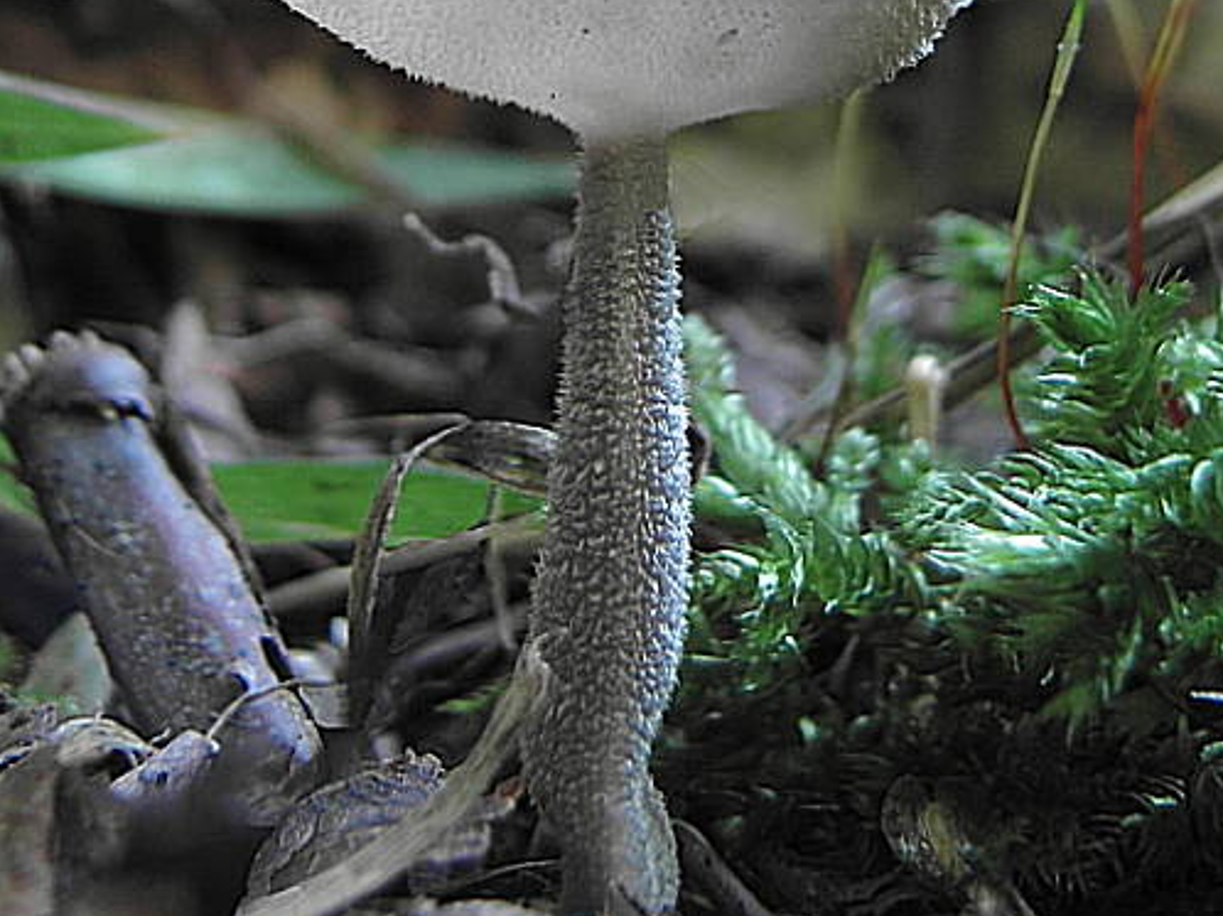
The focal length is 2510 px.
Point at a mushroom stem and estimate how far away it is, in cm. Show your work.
Location: (612, 541)
Opposite edges: (605, 909), (627, 143)
Size in pixels = √((627 − 605)² + (909 − 143)²) = 766 px
Actual size ≈ 2.8 cm
Distance = focal length × actual size ÷ size in pixels = 2510 × 2.8 ÷ 766 = 9.2 cm
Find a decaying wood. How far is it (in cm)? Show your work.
Location: (158, 563)
Opposite edges: (45, 352), (281, 809)
Size in pixels = √((281 − 45)² + (809 − 352)²) = 514 px
Actual size ≈ 2.1 cm
Distance = focal length × actual size ÷ size in pixels = 2510 × 2.1 ÷ 514 = 10.3 cm
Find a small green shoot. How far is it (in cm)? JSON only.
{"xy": [1027, 190], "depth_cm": 10.5}
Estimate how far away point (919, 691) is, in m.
0.098
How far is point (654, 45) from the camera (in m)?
0.092
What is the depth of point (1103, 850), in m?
0.092
